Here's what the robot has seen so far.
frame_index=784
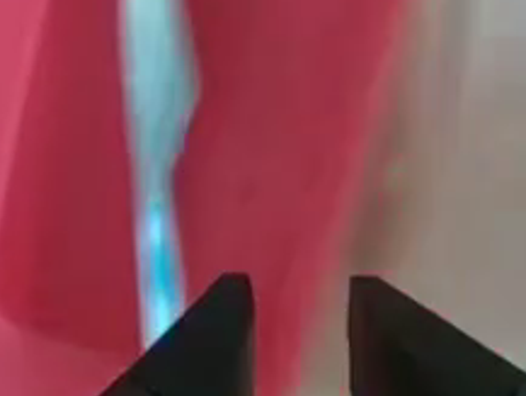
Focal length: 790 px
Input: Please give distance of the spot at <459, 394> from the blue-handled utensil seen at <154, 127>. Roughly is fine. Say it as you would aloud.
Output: One hundred eighty millimetres
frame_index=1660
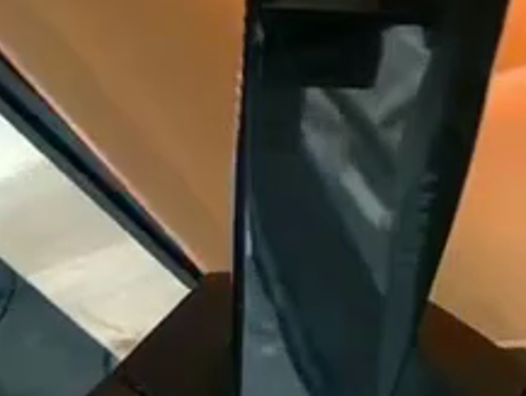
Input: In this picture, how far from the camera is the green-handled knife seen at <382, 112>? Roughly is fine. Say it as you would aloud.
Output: Sixty-nine millimetres
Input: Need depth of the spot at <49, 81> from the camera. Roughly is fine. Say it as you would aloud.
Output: One hundred twenty-eight millimetres
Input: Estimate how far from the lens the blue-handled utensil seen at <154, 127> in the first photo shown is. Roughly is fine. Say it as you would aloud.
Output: Two hundred forty-one millimetres
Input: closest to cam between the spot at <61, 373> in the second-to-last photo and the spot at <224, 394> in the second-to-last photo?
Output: The spot at <224, 394> in the second-to-last photo
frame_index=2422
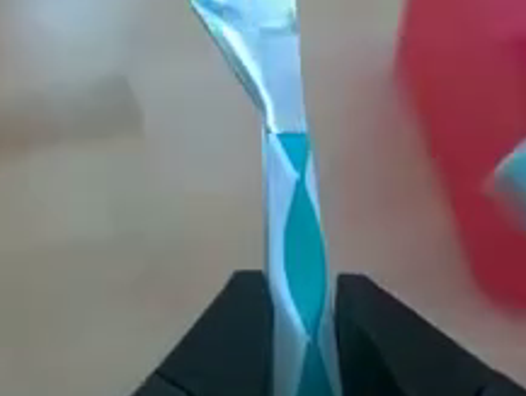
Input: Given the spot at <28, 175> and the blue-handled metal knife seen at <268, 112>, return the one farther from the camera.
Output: The spot at <28, 175>
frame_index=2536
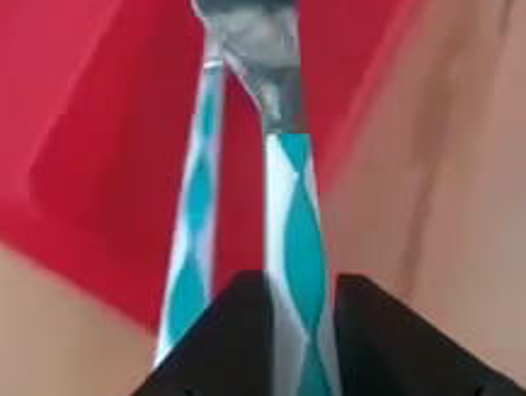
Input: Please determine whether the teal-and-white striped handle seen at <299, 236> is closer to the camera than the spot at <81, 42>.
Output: Yes
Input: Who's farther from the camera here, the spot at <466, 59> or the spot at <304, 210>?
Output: The spot at <466, 59>
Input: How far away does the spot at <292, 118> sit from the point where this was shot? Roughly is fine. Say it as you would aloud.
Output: One hundred twenty-one millimetres
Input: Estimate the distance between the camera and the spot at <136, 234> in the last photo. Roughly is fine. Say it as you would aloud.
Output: Two hundred ninety millimetres
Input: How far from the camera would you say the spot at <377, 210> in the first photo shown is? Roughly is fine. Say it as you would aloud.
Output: Two hundred fifty-six millimetres
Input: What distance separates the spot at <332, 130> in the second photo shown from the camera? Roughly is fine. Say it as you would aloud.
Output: Seventy-one millimetres
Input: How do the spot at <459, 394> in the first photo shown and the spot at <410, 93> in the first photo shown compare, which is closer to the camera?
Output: The spot at <459, 394> in the first photo shown
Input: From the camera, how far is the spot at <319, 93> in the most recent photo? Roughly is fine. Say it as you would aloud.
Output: Two hundred eighty-eight millimetres
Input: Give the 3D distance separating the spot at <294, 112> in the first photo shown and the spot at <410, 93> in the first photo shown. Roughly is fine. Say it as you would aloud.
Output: Thirty-seven millimetres
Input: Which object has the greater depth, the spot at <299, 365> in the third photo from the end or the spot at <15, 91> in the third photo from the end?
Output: The spot at <15, 91> in the third photo from the end
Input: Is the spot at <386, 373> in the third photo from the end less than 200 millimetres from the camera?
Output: Yes
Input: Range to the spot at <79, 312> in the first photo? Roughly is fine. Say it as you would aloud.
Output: Two hundred seventy-seven millimetres
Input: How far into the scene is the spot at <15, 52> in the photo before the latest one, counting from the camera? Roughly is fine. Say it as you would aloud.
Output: Two hundred fifty-six millimetres
